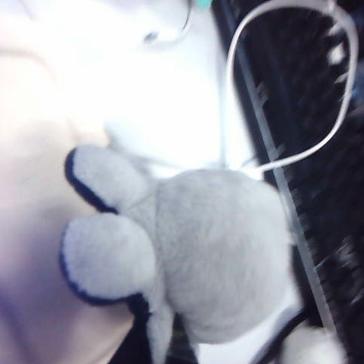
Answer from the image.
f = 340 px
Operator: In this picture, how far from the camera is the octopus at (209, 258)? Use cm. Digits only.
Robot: 9.4
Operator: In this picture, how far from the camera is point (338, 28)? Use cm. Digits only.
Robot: 33.5
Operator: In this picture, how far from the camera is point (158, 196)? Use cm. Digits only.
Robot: 10.1
